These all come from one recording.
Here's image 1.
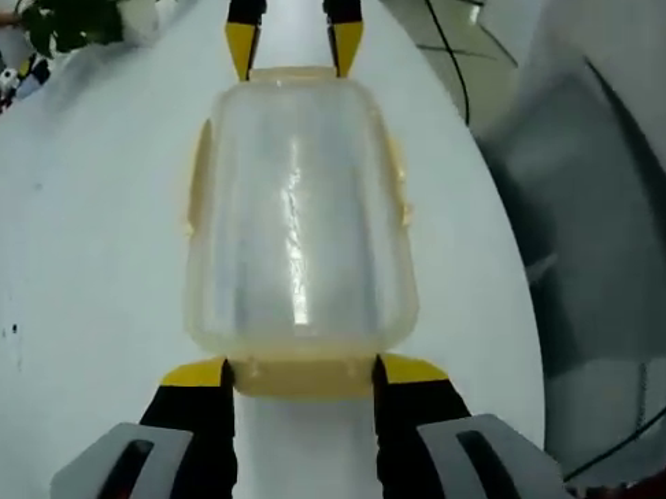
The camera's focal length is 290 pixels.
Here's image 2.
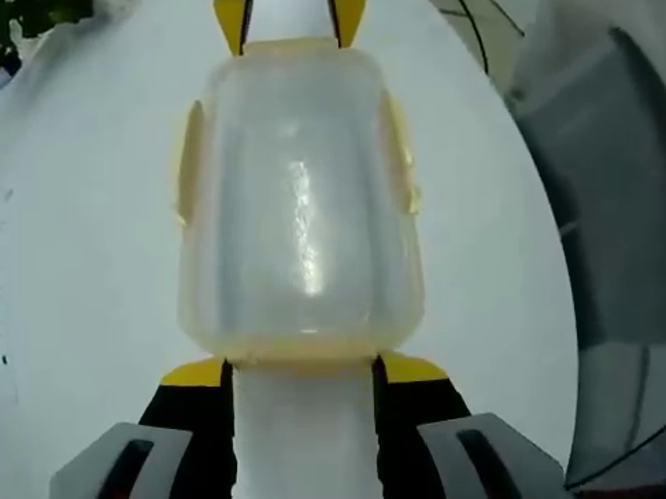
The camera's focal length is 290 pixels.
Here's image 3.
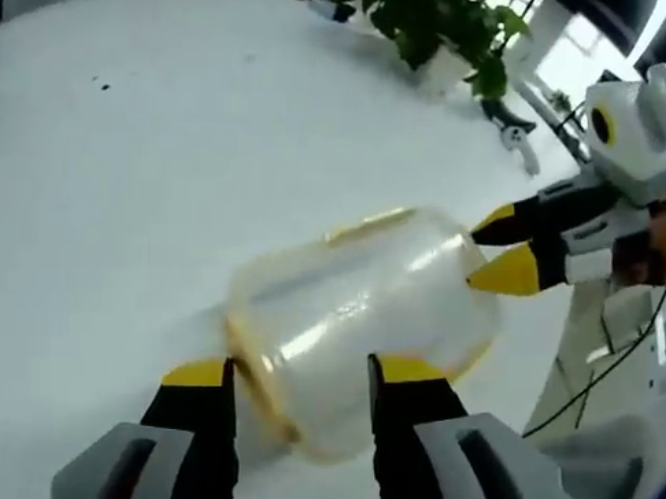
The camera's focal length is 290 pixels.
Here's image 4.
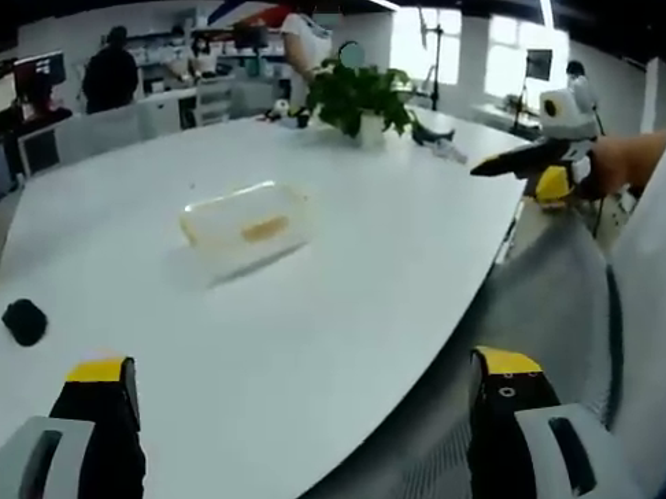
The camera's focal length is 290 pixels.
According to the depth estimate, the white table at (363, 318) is 34.8 centimeters from the camera.
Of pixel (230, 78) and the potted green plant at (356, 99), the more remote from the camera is pixel (230, 78).
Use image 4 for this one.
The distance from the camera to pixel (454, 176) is 77.7 centimeters.
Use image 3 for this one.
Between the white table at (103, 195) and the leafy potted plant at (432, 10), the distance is 54.4 centimeters.
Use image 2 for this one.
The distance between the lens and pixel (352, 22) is 14.3 centimeters.
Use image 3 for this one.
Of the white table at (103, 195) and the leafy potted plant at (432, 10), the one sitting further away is the leafy potted plant.
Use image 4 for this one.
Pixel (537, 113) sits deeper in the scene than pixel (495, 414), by 241.1 centimeters.
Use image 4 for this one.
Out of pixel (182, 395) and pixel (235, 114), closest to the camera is pixel (182, 395).
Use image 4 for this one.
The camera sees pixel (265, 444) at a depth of 21.1 centimeters.
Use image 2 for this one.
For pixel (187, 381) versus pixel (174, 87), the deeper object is pixel (174, 87).
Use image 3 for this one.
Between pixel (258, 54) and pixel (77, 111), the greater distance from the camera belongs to pixel (258, 54).
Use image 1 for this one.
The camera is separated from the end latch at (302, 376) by 11.6 centimeters.
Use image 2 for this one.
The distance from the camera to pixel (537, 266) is 20.6 centimeters.
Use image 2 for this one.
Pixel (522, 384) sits 18.2 centimeters from the camera.
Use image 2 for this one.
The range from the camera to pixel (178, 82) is 22.8 centimeters.
